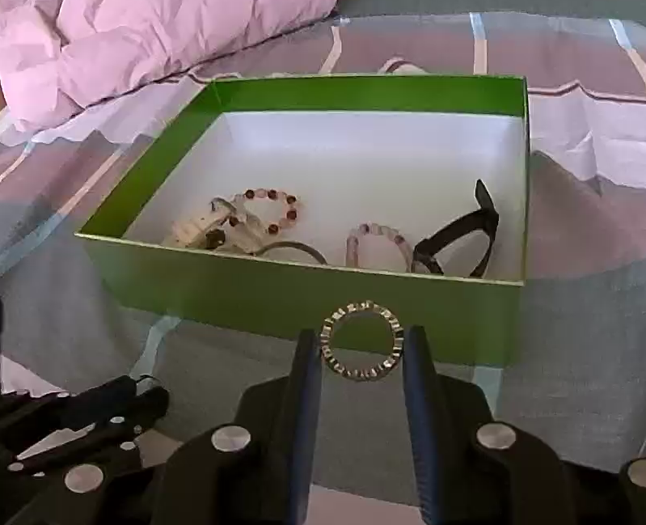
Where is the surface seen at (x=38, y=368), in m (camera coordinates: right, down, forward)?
(-0.206, 0.080, 0.313)

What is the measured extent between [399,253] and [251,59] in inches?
16.94

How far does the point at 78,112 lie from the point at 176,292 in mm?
458

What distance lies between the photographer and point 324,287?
245mm

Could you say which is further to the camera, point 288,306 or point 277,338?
point 277,338

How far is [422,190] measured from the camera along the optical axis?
14.47 inches

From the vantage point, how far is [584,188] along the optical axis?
308 mm

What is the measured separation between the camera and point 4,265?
1.261ft

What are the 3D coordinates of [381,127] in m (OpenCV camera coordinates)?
(0.047, -0.109, 0.392)

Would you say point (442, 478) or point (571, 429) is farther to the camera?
point (571, 429)

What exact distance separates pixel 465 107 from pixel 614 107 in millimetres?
180

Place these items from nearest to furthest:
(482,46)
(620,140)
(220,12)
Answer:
(620,140)
(482,46)
(220,12)

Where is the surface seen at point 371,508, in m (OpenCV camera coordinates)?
(0.021, 0.118, 0.217)

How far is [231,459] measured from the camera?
76mm

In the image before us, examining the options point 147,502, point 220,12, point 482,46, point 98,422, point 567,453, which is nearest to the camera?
point 147,502

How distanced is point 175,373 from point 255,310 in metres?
0.069

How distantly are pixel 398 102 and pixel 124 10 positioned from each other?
465mm

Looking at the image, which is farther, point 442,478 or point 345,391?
point 345,391

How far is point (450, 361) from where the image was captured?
0.264 meters

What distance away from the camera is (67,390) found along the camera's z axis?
0.297m

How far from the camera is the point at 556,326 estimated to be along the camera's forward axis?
10.30 inches

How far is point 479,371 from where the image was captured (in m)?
0.257

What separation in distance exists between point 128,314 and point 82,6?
540 mm
